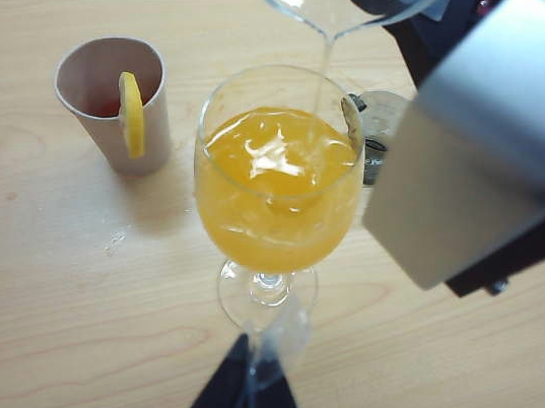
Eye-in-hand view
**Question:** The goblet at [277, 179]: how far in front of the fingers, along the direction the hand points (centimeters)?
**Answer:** Still 9.7 centimeters.

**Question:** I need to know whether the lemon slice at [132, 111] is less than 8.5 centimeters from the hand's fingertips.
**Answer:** Nope.

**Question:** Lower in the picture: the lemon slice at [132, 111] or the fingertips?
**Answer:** The fingertips are lower in the picture.

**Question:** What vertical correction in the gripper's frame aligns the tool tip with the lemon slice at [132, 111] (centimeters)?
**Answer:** You'd move 2.3 centimeters down.

